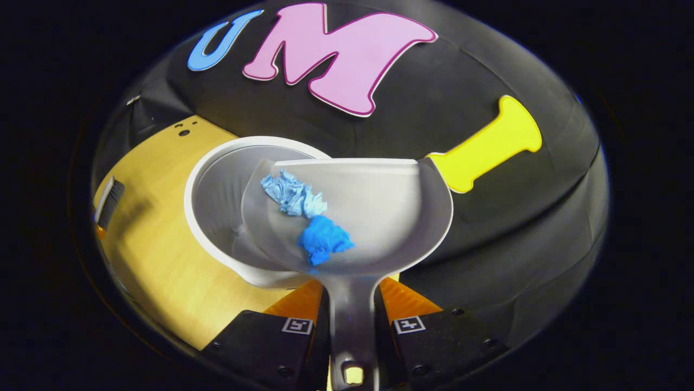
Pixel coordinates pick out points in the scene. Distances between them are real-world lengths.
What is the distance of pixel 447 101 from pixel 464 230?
47.8cm

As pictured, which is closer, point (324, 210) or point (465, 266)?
point (324, 210)

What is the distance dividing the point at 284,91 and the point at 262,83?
0.253ft

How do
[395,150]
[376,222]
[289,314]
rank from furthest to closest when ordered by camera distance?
1. [395,150]
2. [376,222]
3. [289,314]

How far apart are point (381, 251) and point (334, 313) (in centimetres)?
8.8

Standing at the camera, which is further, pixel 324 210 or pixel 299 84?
pixel 299 84

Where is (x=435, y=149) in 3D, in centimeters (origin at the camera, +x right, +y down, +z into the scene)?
(18.8, -12.4, 32.9)

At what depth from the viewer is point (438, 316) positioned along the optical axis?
61mm

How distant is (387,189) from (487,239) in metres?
0.59

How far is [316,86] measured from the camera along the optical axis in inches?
11.22

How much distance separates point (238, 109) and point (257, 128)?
0.10 m

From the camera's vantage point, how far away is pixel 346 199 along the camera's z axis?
19.0cm

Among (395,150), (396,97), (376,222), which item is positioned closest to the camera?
(376,222)

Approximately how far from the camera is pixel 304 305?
87mm

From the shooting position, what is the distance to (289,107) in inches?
13.49

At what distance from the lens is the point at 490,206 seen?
1.259ft

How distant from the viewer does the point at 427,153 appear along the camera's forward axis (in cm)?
34.4

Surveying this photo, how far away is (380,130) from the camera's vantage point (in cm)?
33.6

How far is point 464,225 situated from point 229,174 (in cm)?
64.1

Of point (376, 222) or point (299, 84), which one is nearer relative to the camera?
point (376, 222)

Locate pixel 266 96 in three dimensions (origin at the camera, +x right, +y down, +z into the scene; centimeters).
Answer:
(-20.3, -29.0, 32.7)

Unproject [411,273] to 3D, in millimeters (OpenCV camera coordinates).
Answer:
(288, 380, 693)

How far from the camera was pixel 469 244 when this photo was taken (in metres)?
0.54
